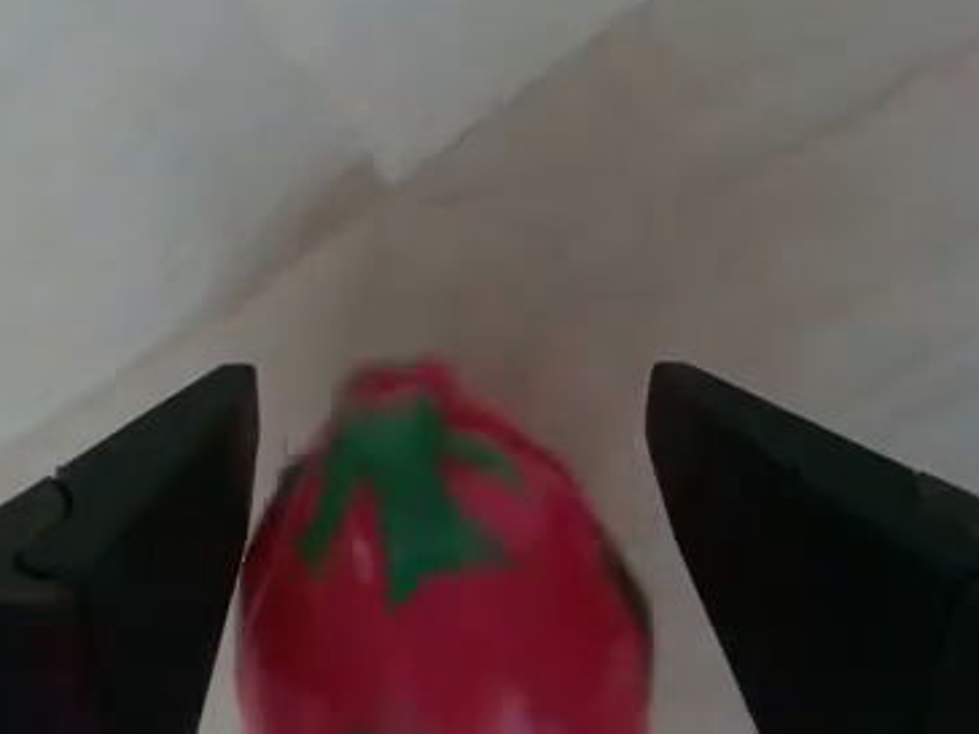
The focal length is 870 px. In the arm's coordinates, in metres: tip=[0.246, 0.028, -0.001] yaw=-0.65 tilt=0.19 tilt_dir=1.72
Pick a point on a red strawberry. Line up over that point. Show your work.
Red strawberry: at (442, 598)
Going straight down, the gripper lands at: (461, 409)
Gap right in the image ≈ -0.001 m
Gap up in the image ≈ -0.010 m
Image right, in the arm's axes = (cos(yaw), sin(yaw)) = (cos(-0.65), sin(-0.65)) = (0.796, -0.605)
Image up, in the arm's axes = (-sin(yaw), cos(yaw)) = (0.605, 0.796)
Move = gap right · image right + gap up · image up = -0.001 · (0.796, -0.605) + (-0.010) · (0.605, 0.796) = (-0.007, -0.007) m
New position = tip + move = (0.246, 0.028) + (-0.007, -0.007) = (0.239, 0.021) m
Length of the move = √((-0.007)² + (-0.007)²) = 0.010 m
Lined up already (within 0.02 m)? 0.010 < 0.02, so yes
